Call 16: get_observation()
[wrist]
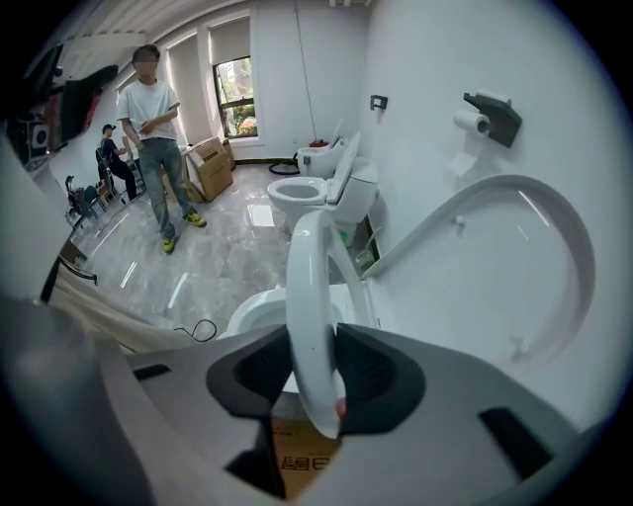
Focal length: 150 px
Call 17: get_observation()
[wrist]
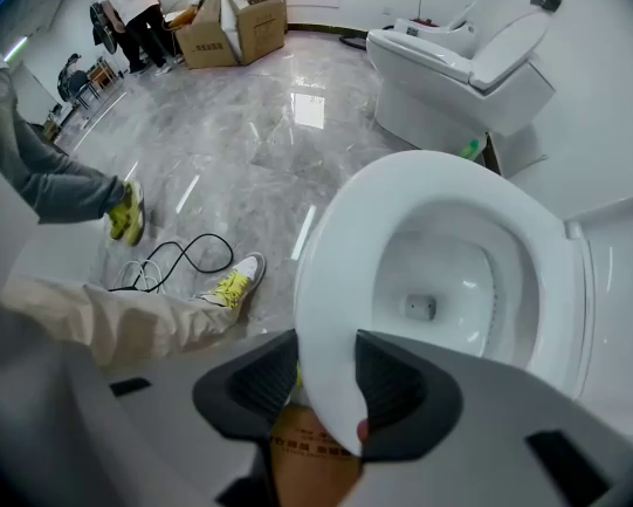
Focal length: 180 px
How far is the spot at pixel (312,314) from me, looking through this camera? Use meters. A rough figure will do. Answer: 0.1 m
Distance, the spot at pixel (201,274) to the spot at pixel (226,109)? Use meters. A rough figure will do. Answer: 1.0 m
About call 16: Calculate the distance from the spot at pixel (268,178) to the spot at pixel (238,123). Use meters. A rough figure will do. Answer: 1.5 m
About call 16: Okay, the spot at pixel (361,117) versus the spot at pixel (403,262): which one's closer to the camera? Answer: The spot at pixel (403,262)
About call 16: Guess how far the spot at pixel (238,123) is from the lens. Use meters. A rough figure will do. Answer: 2.1 m
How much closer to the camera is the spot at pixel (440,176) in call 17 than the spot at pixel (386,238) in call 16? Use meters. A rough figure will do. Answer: 0.9 m
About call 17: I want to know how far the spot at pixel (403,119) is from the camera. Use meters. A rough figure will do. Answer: 0.6 m
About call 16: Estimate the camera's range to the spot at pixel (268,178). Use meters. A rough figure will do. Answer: 2.0 m
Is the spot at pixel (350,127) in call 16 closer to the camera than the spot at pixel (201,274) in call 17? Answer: No
